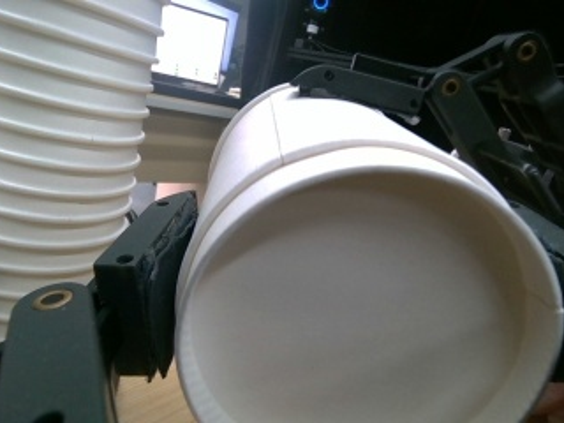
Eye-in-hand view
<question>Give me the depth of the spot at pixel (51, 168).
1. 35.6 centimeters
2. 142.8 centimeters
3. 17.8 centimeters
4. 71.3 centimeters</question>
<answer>3.</answer>
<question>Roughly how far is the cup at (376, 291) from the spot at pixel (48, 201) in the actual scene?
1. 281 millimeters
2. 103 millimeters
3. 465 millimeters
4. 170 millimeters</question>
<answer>4.</answer>
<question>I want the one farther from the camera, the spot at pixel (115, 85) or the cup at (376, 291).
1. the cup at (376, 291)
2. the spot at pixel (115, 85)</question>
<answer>2.</answer>
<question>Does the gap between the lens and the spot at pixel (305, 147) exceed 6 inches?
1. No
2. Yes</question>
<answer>1.</answer>
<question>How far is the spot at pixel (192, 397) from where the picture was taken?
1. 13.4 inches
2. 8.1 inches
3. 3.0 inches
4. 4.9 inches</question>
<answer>3.</answer>
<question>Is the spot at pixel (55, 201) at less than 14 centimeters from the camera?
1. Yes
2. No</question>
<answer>2.</answer>
